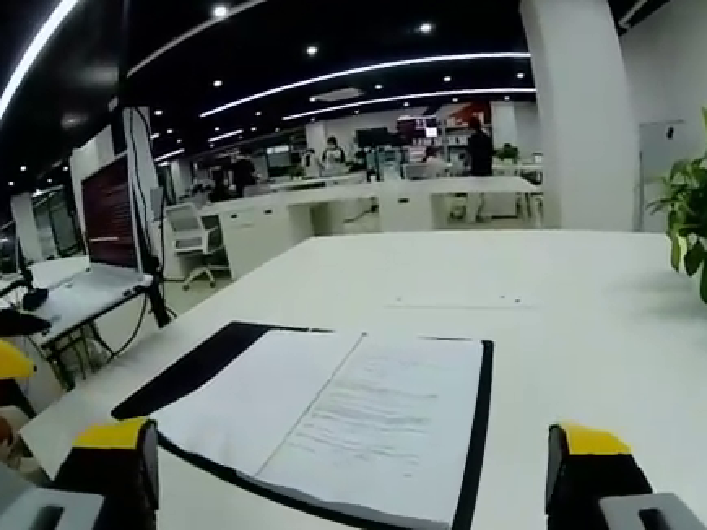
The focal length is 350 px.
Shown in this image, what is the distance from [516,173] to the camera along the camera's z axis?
454.3 centimetres

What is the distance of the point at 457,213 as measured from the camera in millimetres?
4635

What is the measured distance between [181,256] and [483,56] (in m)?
4.840

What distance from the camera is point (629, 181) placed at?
6.863ft

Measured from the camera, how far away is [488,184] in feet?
8.669

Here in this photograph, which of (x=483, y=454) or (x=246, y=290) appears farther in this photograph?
(x=246, y=290)

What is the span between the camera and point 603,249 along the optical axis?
2.579 ft

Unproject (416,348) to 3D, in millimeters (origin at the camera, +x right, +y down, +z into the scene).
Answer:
(89, 116, 464)

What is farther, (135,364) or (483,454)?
(135,364)

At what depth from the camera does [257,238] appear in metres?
2.841

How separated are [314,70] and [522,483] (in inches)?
223.07

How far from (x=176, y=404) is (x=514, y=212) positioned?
490.3 cm

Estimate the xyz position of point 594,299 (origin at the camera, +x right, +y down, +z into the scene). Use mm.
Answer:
(452, 59, 527)

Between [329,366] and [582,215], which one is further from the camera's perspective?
[582,215]

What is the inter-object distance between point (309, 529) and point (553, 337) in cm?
41.9

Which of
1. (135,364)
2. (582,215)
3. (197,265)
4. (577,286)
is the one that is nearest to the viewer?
(135,364)

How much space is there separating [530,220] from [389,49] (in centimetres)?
319.4

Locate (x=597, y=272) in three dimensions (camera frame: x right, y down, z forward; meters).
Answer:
(0.562, 0.009, 0.647)

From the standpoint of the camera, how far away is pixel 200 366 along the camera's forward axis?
1.629ft

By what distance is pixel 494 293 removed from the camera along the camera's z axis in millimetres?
625

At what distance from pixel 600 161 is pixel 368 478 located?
2903 millimetres

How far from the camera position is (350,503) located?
236 millimetres

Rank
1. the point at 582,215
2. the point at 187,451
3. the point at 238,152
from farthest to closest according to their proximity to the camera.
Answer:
the point at 238,152
the point at 582,215
the point at 187,451
